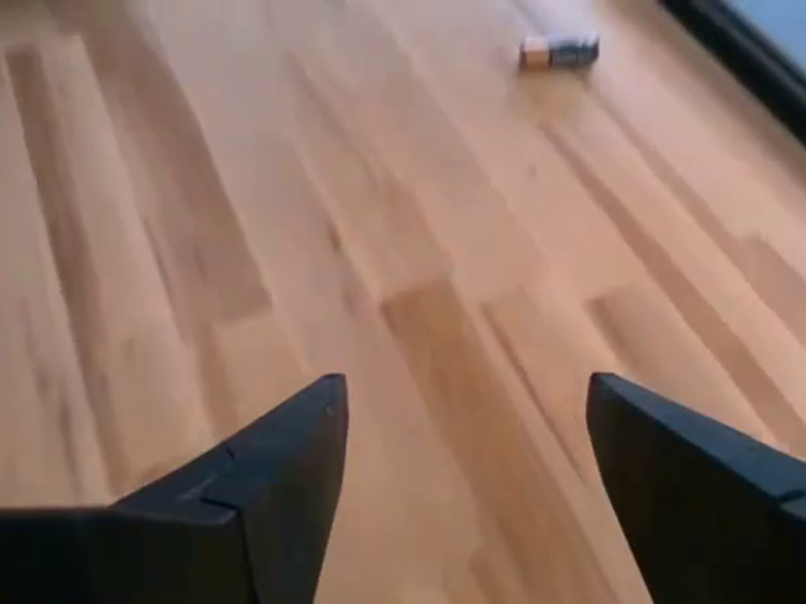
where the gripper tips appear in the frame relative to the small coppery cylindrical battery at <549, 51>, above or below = below
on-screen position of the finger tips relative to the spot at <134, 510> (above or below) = above
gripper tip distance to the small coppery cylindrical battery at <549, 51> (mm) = 294
